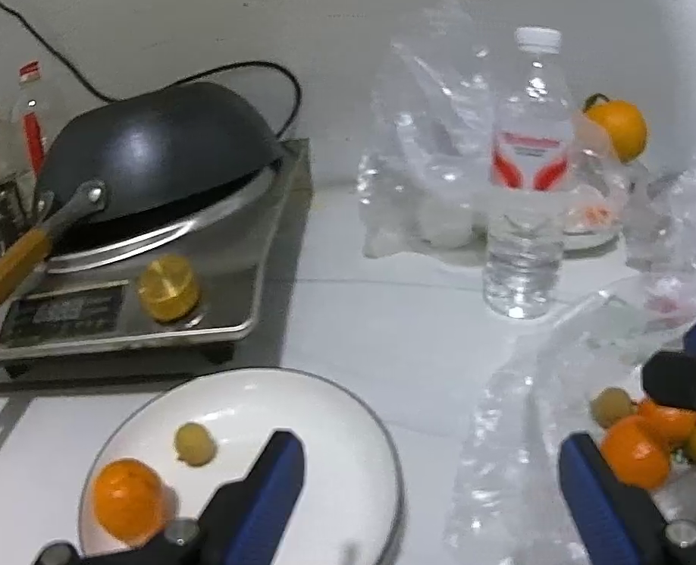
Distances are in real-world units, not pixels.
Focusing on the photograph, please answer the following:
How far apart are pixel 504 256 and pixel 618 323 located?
10.1 cm

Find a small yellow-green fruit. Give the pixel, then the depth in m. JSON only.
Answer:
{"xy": [196, 442], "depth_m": 0.249}

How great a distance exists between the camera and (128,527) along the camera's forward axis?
0.188 metres

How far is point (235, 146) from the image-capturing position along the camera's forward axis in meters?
0.446

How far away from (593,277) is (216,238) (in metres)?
0.343

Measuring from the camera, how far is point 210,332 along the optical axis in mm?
277

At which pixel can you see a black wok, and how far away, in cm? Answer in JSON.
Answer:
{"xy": [166, 152], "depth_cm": 39.7}

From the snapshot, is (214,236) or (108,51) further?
(108,51)

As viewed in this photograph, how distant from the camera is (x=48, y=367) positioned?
35.5 centimetres

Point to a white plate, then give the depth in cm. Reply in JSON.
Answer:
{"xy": [355, 441], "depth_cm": 24.4}

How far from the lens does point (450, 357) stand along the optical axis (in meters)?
0.327

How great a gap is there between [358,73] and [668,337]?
0.518 meters

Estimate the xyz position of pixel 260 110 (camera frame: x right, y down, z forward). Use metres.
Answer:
(-0.133, -0.248, 0.636)

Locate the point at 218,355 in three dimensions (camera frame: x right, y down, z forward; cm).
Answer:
(-9.9, 5.3, 34.2)

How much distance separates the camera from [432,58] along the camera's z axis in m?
0.368

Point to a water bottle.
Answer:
(526, 190)

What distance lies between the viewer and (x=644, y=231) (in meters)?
0.392

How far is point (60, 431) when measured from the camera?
0.965 feet

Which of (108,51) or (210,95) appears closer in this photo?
(210,95)

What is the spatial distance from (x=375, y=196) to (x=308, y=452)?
257 millimetres

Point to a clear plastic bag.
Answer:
(507, 441)
